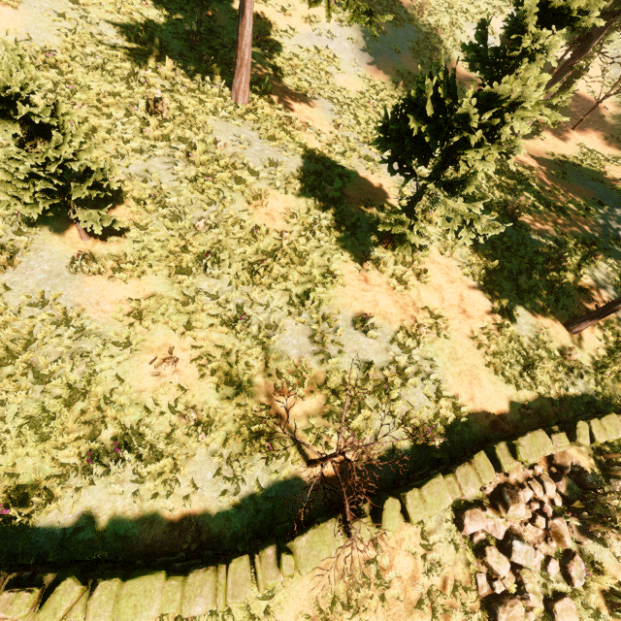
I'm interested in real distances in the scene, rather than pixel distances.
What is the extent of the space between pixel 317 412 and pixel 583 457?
21.1 ft

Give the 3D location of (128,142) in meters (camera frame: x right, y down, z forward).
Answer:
(-5.14, -4.75, 8.77)

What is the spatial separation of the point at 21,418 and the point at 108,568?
9.20ft

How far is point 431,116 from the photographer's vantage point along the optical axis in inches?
220

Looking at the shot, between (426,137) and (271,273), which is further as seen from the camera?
(271,273)

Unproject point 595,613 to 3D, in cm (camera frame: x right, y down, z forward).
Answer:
(525, 558, 572)

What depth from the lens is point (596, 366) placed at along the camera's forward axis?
880cm

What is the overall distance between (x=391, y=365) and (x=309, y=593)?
14.4 ft

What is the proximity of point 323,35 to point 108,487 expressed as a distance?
67.6 ft

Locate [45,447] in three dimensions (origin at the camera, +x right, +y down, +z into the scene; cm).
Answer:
(-436, 226, 511)

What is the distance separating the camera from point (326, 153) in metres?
10.9

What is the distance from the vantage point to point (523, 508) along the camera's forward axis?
229 inches

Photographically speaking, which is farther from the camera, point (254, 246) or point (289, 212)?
point (289, 212)

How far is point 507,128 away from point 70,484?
10.2m

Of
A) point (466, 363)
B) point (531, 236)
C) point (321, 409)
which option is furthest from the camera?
point (531, 236)

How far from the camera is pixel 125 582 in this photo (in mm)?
3861

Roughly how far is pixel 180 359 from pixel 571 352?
10.1m

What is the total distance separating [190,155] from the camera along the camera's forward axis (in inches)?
346

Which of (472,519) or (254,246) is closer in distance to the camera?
(472,519)

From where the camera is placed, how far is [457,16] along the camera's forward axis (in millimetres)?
21344

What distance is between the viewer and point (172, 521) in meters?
5.09

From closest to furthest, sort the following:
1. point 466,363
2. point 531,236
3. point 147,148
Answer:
point 466,363, point 147,148, point 531,236

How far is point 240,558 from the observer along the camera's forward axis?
4363mm
